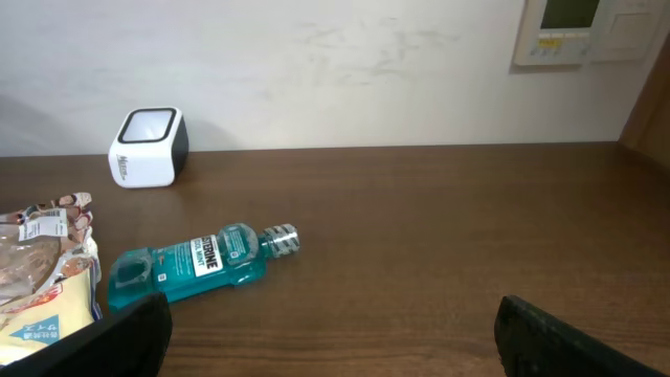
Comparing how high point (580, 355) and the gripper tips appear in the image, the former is lower.
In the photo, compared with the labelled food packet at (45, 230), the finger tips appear lower.
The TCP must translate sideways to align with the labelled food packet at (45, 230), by 303 mm to the left.
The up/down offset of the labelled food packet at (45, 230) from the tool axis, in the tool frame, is 118 mm down.
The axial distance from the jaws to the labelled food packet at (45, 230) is 229 mm.
